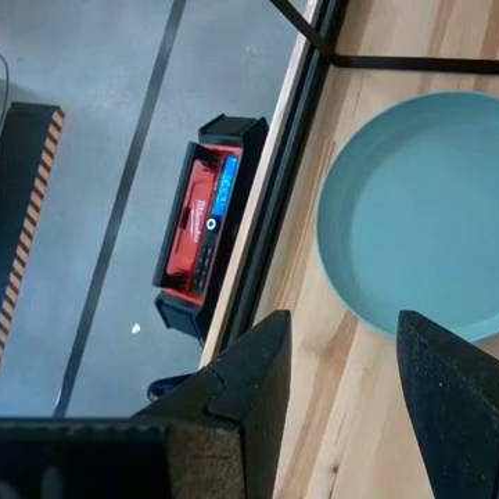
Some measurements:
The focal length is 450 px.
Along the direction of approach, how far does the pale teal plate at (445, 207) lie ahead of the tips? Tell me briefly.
That'd be 23.3 cm.
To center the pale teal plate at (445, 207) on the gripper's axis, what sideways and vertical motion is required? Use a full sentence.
It's 9.1 cm right and 2.7 cm down in the gripper's frame.
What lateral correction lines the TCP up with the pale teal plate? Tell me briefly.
Best guess: 9.1 cm right.
